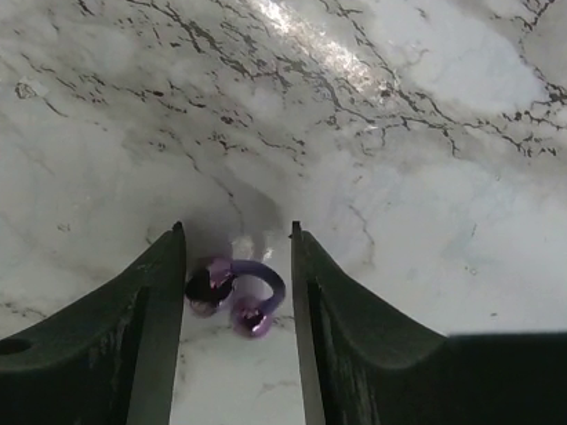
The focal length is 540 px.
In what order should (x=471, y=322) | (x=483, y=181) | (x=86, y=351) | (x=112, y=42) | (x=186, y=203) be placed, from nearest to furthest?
1. (x=86, y=351)
2. (x=112, y=42)
3. (x=186, y=203)
4. (x=483, y=181)
5. (x=471, y=322)

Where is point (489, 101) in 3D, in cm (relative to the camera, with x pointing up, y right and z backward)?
(3.3, 6.1, -16.0)

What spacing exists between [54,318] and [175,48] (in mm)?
75

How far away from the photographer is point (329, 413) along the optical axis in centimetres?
7.8

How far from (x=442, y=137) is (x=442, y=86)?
0.015 m

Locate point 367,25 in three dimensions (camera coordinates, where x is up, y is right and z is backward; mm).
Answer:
(50, 22, -143)

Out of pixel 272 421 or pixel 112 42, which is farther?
pixel 272 421

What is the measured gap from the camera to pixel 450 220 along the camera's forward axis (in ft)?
0.572

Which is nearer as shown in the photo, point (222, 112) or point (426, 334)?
point (426, 334)

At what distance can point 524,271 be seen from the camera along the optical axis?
190mm

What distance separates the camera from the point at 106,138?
138 millimetres

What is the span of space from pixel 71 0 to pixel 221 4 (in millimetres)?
36

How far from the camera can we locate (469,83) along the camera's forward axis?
157 mm

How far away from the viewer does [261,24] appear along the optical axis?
5.35 inches

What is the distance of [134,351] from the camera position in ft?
0.286

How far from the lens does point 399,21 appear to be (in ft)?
0.473

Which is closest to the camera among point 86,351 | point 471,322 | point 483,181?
point 86,351

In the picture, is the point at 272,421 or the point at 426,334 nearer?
the point at 426,334

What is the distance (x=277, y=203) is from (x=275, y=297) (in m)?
0.030

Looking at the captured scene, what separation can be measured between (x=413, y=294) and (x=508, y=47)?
8.2 centimetres

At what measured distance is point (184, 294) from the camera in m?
0.152

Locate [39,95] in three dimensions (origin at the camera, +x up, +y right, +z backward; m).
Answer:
(0.029, -0.061, -0.130)
